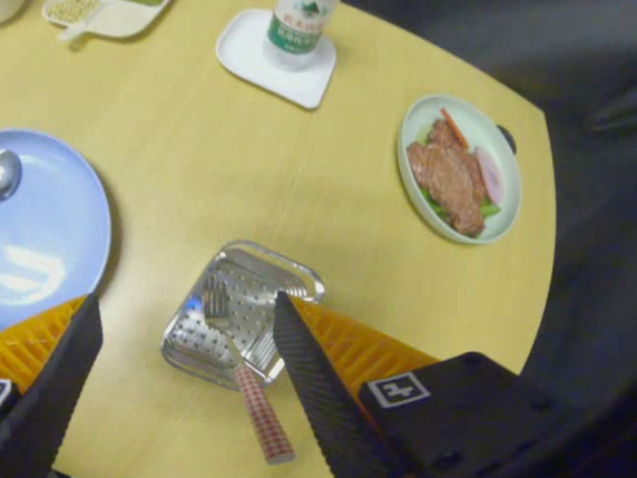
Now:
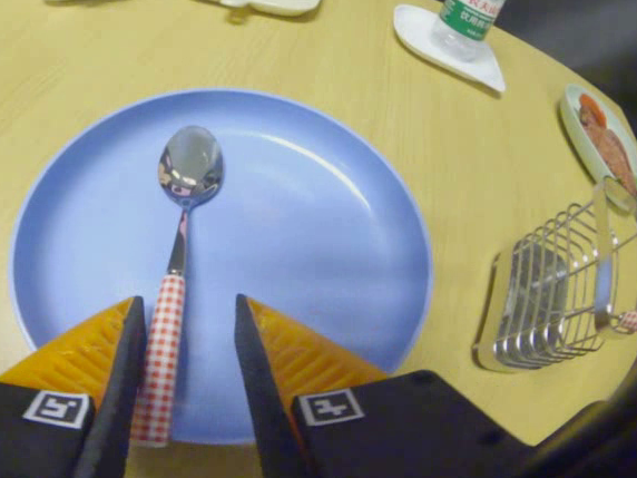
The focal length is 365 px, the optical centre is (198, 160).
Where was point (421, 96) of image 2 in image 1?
[204, 115]
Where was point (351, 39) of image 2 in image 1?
[171, 58]
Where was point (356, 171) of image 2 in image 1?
[90, 188]
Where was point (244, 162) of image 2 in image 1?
[28, 177]
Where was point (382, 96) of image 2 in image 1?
[161, 118]
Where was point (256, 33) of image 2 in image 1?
[88, 59]
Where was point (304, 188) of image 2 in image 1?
[57, 197]
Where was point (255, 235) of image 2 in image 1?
[23, 223]
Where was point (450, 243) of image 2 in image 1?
[165, 243]
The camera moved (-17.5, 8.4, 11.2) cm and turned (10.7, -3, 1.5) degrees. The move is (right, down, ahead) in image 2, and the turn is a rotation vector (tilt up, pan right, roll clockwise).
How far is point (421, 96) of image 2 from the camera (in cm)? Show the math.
Same point in image 1: (204, 115)
Lens distortion: too large to triangulate
Estimated depth ~ 28.1 cm
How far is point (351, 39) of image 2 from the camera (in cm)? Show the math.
Same point in image 1: (171, 58)
Lens distortion: too large to triangulate
Estimated depth ~ 33.3 cm
